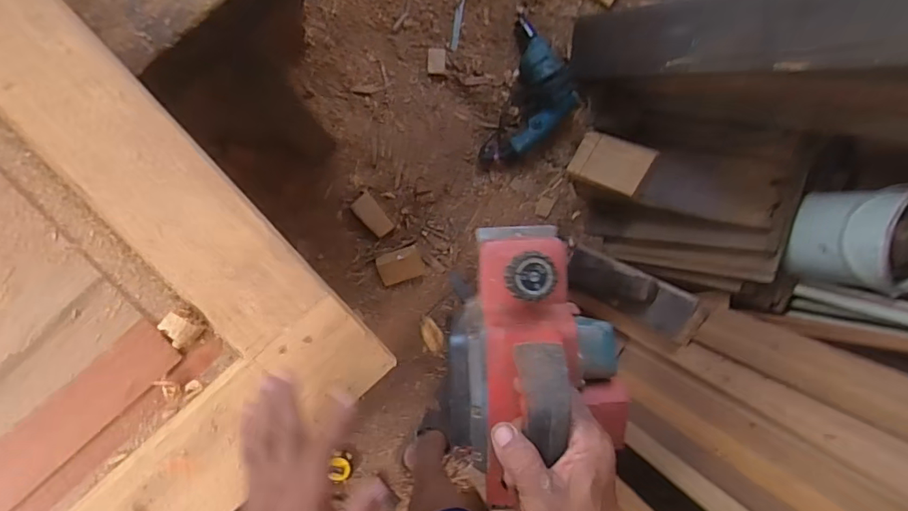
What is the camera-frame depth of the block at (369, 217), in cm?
110.8
